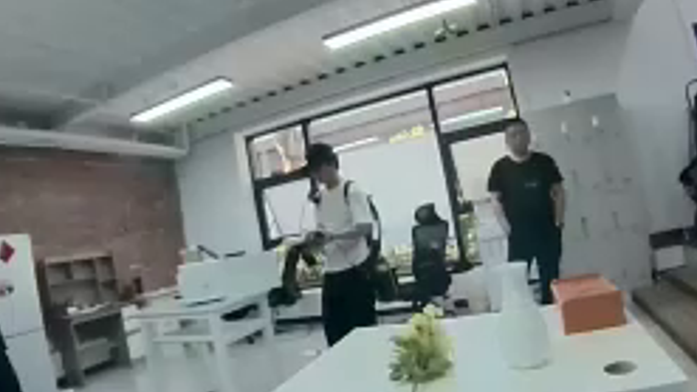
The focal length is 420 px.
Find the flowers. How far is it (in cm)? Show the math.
Position in the image: (424, 356)
Endpoints: (392, 378), (445, 331)
Size in the image = √((445 − 392)² + (378 − 331)²) = 71 px
True size ≈ 14.5 cm
Depth = focal length × true size ÷ size in the image = 420 × 14.5 ÷ 71 = 85.8 cm
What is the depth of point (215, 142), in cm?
515.0
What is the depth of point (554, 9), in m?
3.97
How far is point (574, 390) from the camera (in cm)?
61.7
